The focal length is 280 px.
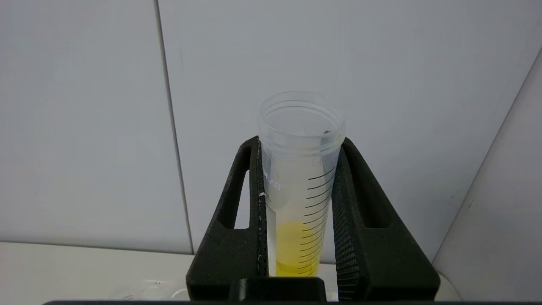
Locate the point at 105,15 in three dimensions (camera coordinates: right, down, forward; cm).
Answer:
(-17.1, -14.4, 27.9)

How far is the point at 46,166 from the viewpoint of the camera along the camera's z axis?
0.38 meters

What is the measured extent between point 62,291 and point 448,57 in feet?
1.86

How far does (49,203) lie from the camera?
412 mm

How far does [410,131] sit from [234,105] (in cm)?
21.5

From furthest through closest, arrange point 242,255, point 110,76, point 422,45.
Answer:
point 110,76 → point 422,45 → point 242,255

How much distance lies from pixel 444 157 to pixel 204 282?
37.4 cm

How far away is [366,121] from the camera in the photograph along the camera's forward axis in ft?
1.08

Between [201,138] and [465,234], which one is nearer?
[201,138]

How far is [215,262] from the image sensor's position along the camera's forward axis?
2.82 inches

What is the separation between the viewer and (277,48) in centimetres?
29.0

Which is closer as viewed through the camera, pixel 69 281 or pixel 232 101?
pixel 232 101

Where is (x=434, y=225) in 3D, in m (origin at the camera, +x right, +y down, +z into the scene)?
(0.242, 0.105, 0.411)

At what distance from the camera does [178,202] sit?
1.321 ft

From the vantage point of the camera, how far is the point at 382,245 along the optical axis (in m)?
0.07

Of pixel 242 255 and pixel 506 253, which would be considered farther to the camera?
pixel 506 253

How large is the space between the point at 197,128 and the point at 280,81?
118 millimetres

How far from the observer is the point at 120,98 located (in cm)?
32.3

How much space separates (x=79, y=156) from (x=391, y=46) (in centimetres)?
40.9

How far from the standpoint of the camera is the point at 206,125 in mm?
338

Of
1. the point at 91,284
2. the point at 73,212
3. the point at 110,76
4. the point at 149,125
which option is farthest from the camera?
the point at 73,212

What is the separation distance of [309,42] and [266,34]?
4.6cm

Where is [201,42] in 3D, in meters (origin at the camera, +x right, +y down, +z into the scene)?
(-0.076, -0.120, 0.289)
